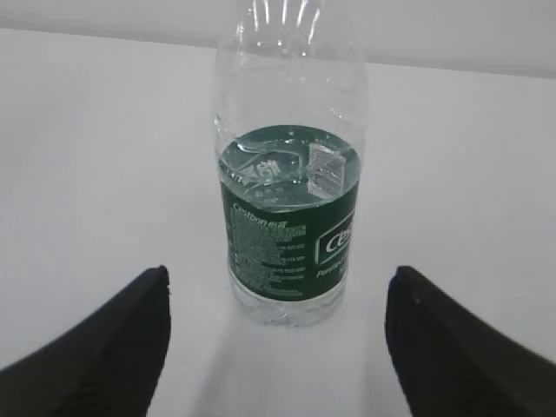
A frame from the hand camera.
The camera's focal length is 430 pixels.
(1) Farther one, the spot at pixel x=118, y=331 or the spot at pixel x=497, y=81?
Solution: the spot at pixel x=497, y=81
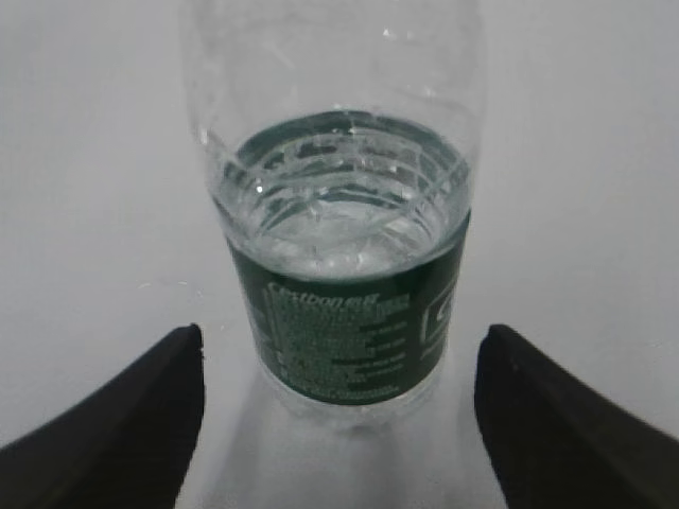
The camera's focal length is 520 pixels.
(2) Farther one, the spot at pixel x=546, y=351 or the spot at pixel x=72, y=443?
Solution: the spot at pixel x=546, y=351
